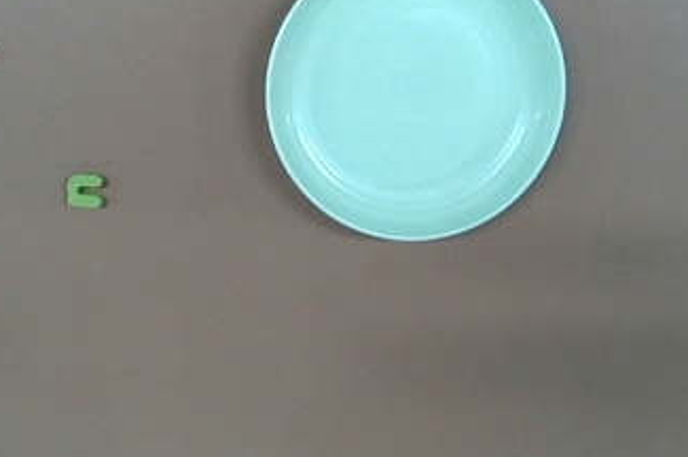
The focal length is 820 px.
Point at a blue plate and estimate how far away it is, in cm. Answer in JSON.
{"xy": [415, 66], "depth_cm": 55.5}
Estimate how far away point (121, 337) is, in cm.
59.8
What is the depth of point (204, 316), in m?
0.595
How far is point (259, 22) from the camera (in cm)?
55.5
